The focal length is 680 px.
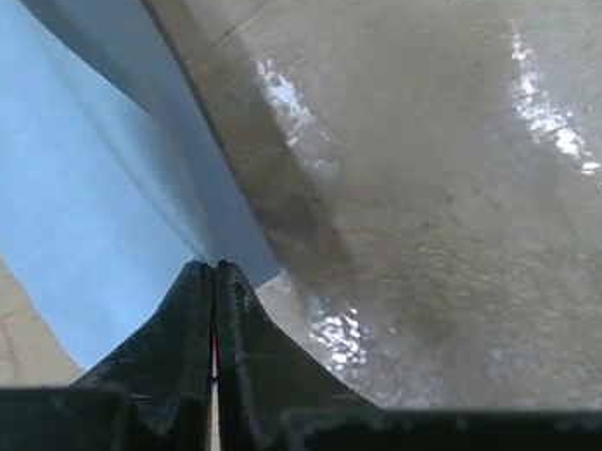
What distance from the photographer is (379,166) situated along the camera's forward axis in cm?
17.1

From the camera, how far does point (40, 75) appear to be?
180mm

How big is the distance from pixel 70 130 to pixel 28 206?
0.027 meters

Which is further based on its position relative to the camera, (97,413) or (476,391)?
(476,391)

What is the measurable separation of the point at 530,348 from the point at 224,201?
8.4 cm

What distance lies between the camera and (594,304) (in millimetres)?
170

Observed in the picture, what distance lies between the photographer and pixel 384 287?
17.9 cm

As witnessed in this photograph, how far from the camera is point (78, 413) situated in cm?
3.3

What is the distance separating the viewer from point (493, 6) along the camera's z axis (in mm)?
157

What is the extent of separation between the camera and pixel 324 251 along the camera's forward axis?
0.179 m

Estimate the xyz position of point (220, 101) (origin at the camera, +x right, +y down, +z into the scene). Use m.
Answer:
(-0.021, -0.032, 0.174)

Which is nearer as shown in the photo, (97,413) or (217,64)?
(97,413)

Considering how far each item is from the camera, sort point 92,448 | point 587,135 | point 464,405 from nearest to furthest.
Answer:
point 92,448
point 587,135
point 464,405

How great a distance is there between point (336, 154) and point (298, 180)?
12 mm

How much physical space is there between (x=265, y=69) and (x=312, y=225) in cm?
4.1

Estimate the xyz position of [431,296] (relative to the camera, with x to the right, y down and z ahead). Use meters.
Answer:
(0.032, 0.018, 0.177)

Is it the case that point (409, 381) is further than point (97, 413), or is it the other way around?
point (409, 381)

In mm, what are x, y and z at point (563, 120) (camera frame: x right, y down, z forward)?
(59, -24, 161)

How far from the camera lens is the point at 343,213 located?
0.576ft

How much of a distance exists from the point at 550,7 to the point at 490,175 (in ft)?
0.130

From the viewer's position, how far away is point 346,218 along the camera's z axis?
0.576 feet

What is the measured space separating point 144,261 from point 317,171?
0.180ft

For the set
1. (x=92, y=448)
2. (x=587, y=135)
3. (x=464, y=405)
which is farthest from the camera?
(x=464, y=405)
